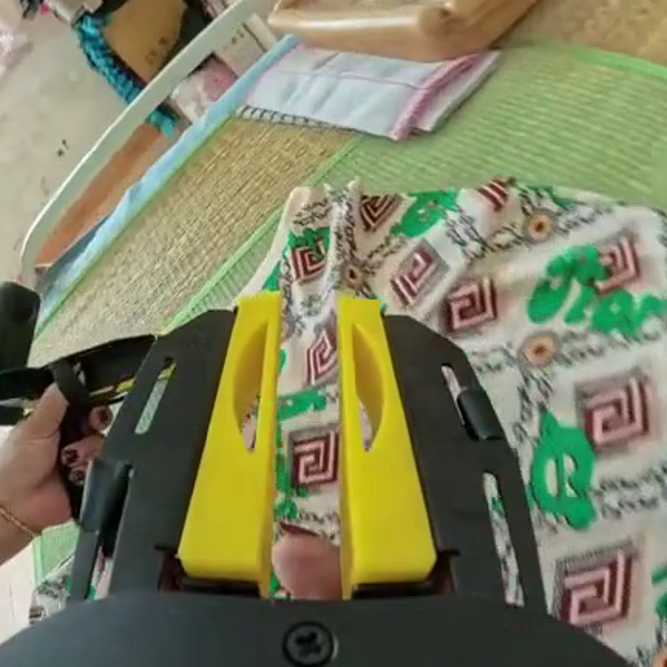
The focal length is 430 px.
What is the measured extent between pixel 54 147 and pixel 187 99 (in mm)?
1228

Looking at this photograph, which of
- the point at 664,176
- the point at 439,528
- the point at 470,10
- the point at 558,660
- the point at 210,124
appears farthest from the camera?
the point at 210,124

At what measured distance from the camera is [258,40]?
5.677 ft

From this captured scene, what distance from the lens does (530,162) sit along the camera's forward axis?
30.1 centimetres

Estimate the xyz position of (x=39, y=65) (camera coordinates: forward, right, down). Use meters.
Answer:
(1.943, -1.783, -1.619)

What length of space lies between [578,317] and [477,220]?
10.3cm

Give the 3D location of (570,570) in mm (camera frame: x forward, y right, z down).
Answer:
(191, 125, 125)

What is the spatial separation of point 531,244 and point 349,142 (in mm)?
244

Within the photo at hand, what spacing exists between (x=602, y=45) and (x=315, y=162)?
31.6 centimetres

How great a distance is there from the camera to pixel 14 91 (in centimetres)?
196.8

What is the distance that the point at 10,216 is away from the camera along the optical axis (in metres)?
2.43

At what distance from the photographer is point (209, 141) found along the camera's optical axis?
0.62m

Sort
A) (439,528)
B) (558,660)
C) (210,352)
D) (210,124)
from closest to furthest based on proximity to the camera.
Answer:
1. (558,660)
2. (439,528)
3. (210,352)
4. (210,124)

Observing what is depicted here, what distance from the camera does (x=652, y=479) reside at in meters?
0.19

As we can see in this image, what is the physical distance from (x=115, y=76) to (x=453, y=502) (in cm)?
244.2

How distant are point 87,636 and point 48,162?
3.18 m

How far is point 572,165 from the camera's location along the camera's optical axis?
0.28 m

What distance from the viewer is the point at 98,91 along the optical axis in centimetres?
223.0

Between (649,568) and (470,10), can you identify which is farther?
(470,10)

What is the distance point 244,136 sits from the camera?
56.9 cm

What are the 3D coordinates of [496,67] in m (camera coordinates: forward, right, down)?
(0.359, 0.163, -0.257)

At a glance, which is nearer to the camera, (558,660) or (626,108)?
(558,660)
